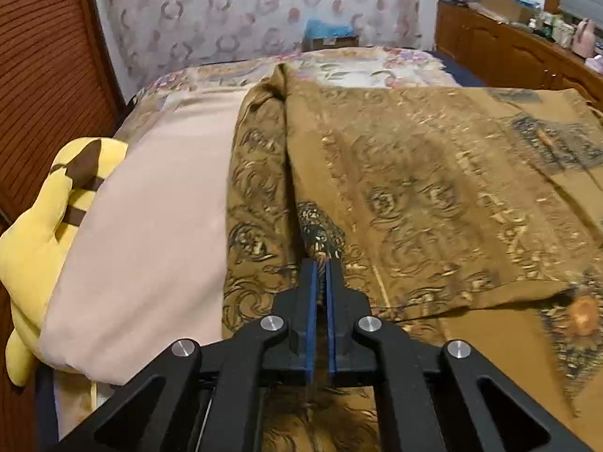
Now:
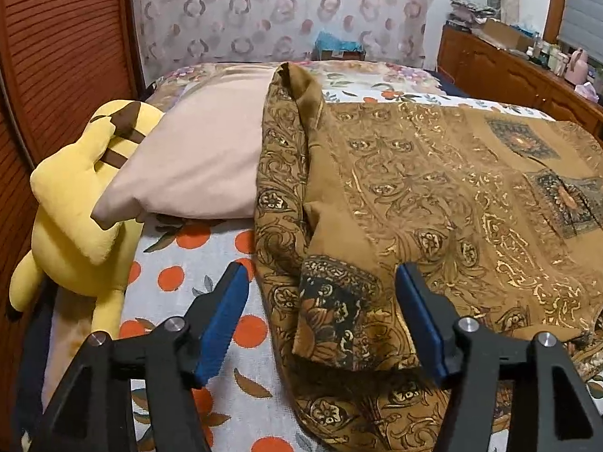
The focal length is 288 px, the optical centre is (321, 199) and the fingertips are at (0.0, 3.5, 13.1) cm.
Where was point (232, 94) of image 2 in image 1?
[185, 146]
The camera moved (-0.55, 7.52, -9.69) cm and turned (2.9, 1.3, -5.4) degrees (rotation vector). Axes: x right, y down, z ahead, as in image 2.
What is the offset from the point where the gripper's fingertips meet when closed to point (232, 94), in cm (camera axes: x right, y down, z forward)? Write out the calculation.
Same point in image 1: (185, 146)
Lens distortion: too large to triangulate
Depth ~ 28.2 cm
Right of the camera ~ -9.4 cm
Down from the camera ~ -11.1 cm
Offset = (right, down, depth) - fingertips = (-9.4, -11.1, 28.2) - (0.0, 3.5, 13.1) = (-9.4, -14.6, 15.1) cm
Between the fingers? no
